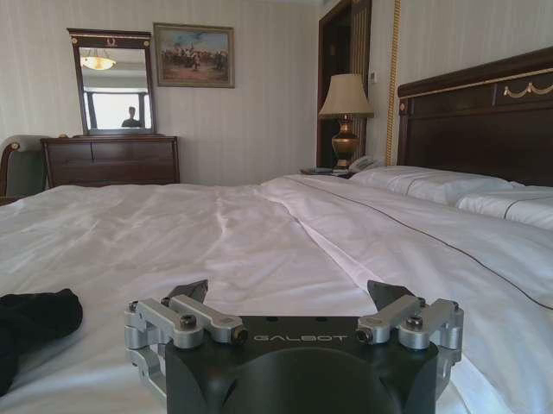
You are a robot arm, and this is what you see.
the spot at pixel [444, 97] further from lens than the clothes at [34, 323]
Yes.
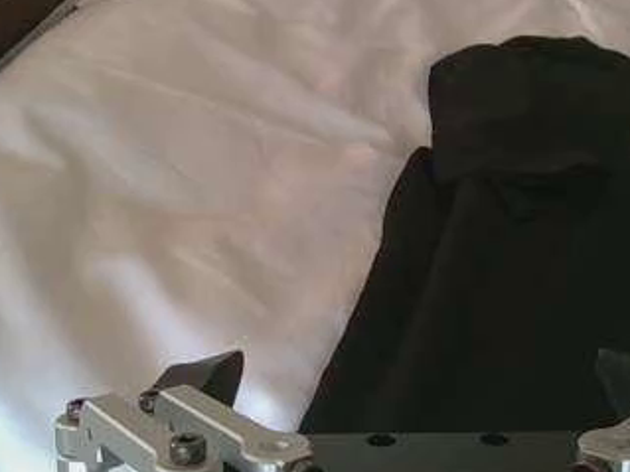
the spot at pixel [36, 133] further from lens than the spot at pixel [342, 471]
Yes.
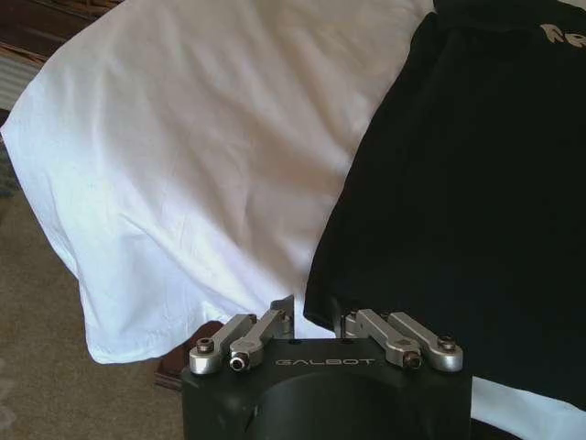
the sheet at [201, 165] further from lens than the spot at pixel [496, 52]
No.
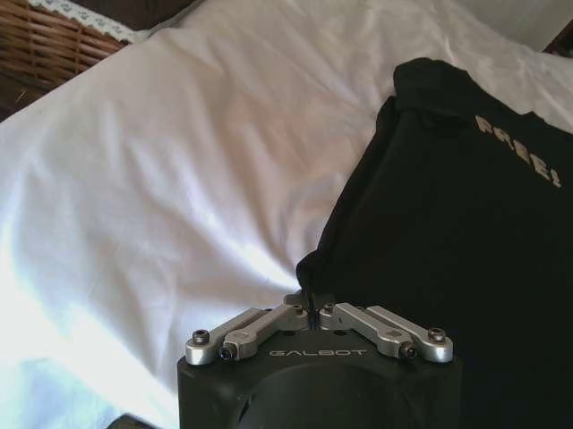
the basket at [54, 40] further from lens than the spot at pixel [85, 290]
Yes.
